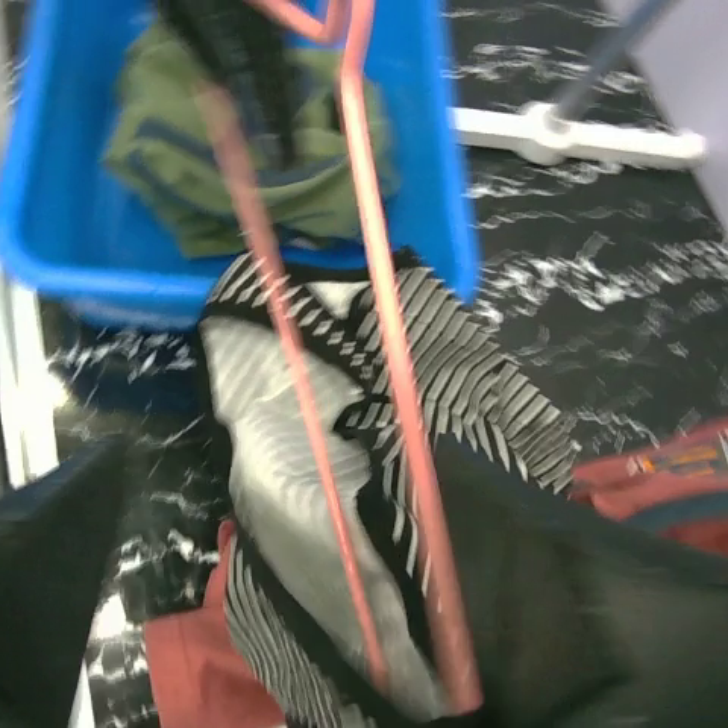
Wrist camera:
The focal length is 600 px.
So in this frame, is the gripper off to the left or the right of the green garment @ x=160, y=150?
right
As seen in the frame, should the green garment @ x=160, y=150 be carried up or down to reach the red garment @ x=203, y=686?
down
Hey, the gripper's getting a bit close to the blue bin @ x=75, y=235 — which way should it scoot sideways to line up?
left
